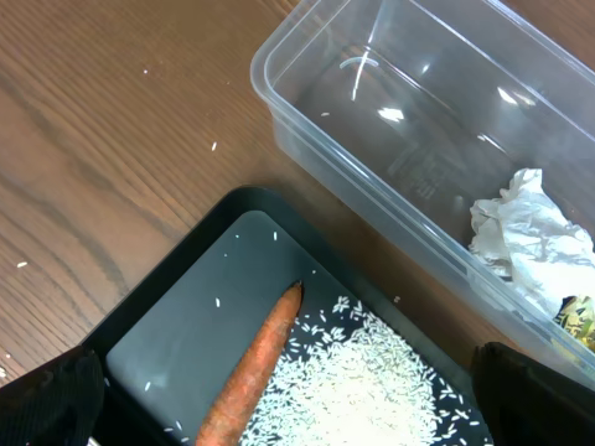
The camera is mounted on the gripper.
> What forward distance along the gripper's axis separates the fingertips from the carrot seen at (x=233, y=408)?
About 0.112 metres
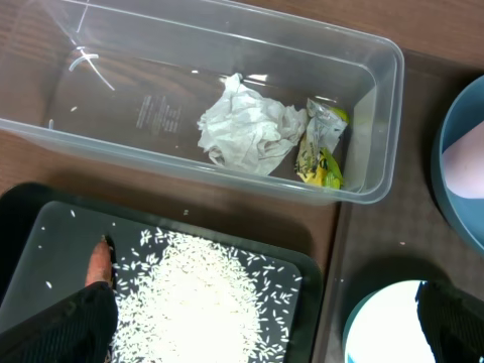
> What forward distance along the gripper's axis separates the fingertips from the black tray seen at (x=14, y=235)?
About 0.159 metres
